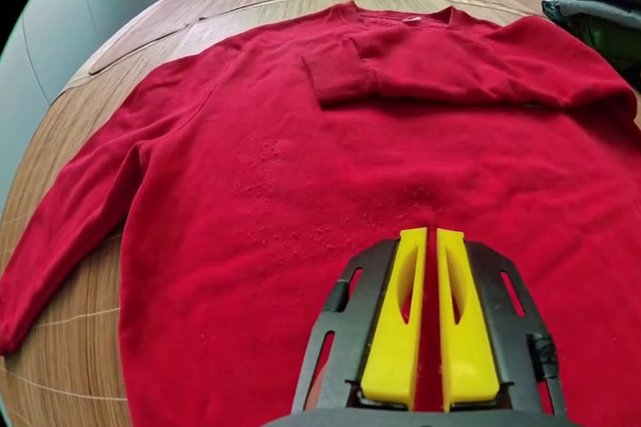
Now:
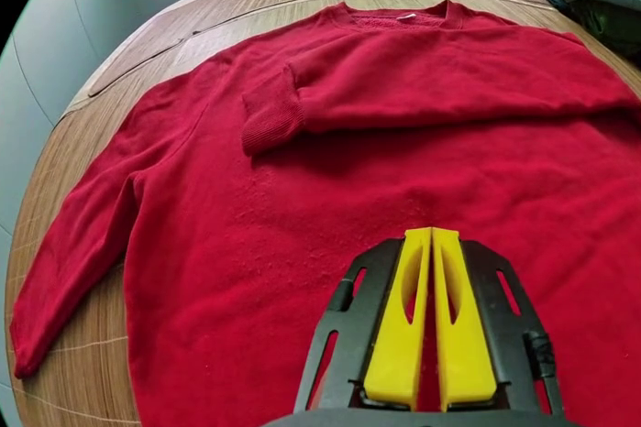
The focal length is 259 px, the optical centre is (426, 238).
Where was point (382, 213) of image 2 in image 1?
[387, 194]
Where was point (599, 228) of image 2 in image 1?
[587, 222]
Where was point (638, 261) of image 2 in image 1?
[624, 254]
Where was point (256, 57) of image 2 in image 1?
[265, 44]
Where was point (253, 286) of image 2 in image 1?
[257, 256]
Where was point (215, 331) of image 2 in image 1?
[215, 300]
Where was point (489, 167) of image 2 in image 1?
[487, 159]
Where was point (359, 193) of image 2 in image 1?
[365, 175]
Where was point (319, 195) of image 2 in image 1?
[327, 174]
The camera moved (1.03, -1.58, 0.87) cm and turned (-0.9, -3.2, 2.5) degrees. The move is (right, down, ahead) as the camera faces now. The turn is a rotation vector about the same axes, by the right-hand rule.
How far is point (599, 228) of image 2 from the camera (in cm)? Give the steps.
Match in image 1: (587, 222)
Lens distortion: too large to triangulate
Depth by eye ≈ 18.5 cm
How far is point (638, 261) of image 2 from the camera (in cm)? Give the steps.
Match in image 1: (624, 254)
Lens distortion: too large to triangulate
Depth by eye ≈ 17.7 cm
